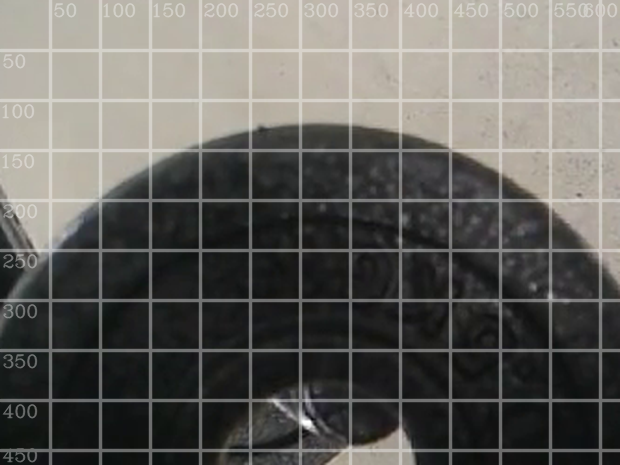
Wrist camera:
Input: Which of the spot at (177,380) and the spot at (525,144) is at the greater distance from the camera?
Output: the spot at (525,144)
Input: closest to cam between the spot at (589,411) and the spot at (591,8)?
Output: the spot at (589,411)
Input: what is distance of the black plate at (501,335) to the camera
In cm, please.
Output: 9.5 centimetres
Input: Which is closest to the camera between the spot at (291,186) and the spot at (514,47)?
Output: the spot at (291,186)
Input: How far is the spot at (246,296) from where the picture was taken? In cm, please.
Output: 9.5 centimetres
